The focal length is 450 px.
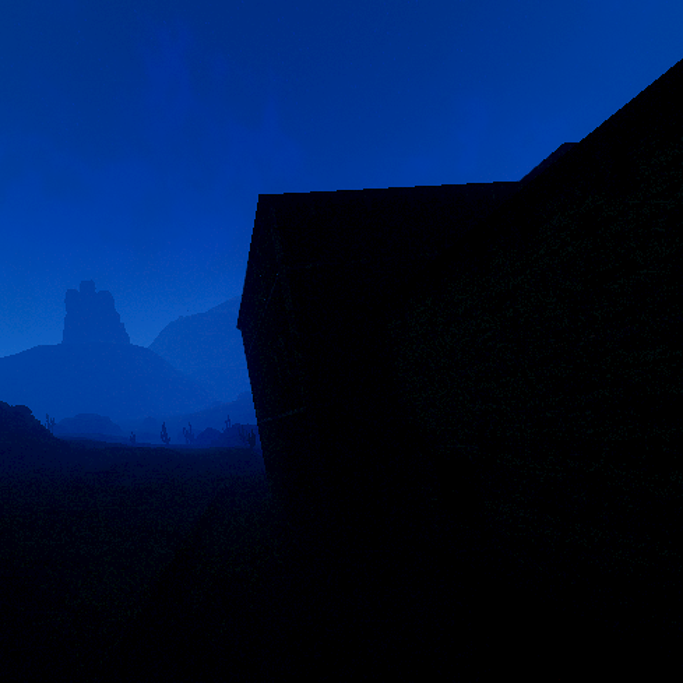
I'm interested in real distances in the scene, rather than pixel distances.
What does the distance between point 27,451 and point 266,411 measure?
34.7m

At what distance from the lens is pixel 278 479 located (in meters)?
21.2

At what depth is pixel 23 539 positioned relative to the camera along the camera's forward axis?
1692 centimetres

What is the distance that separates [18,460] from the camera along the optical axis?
135ft

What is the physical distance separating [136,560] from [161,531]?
159 inches

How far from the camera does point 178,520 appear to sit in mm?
25958

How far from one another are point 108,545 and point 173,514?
7355 mm

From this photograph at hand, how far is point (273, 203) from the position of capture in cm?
1309

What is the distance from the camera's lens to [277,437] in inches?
762

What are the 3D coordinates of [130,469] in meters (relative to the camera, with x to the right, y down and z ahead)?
(-19.71, 11.99, 41.01)

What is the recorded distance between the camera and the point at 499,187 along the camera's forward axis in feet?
50.4

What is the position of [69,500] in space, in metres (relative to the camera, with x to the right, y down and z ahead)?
(-15.26, 8.91, 24.49)

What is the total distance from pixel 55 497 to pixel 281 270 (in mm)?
21668

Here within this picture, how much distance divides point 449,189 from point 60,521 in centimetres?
2263

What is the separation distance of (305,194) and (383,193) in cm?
256

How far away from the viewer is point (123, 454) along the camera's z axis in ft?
159

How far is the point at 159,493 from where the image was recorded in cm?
3087

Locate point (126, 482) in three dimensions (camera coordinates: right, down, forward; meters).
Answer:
(-17.49, 11.45, 35.64)
